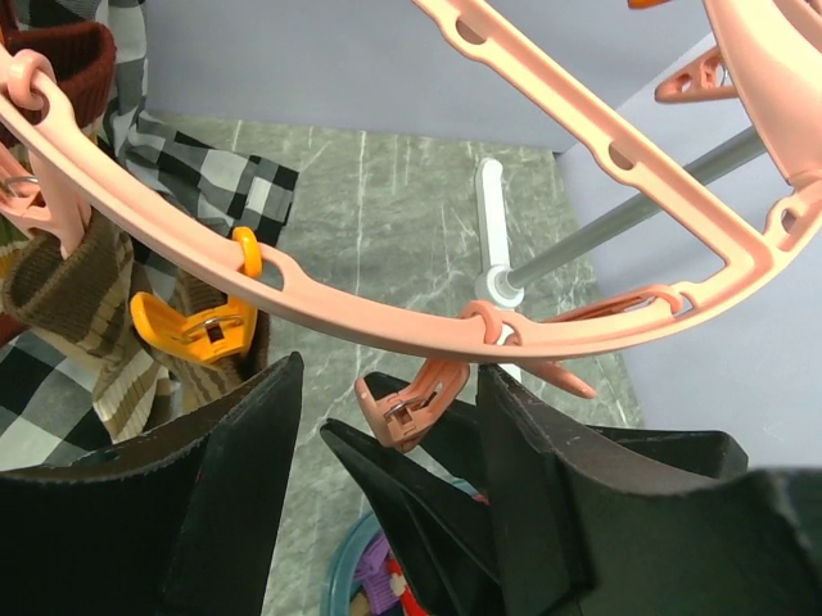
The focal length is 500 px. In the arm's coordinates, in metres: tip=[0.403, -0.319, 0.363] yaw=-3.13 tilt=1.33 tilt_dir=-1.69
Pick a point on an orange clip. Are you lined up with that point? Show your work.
Orange clip: pixel (401, 417)
Spot straight below the gripper: (389, 370)
Offset right in the picture ≈ 0.014 m
Offset up in the picture ≈ -0.009 m
Picture right, in the arm's axes = (cos(yaw), sin(yaw)) = (cos(-3.13), sin(-3.13)) = (-1.000, -0.012)
Picture up, in the arm's axes = (-sin(yaw), cos(yaw)) = (0.012, -1.000)
Move = offset right × picture right + offset up × picture up = 0.014 × (-1.000, -0.012) + (-0.009) × (0.012, -1.000) = (-0.014, 0.009) m
Target = tip + move = (0.403, -0.319) + (-0.014, 0.009) = (0.389, -0.310) m
Distance to move = √((-0.014)² + 0.009²) = 0.017 m
Lined up (within 0.02 m)? 0.017 < 0.02, so yes
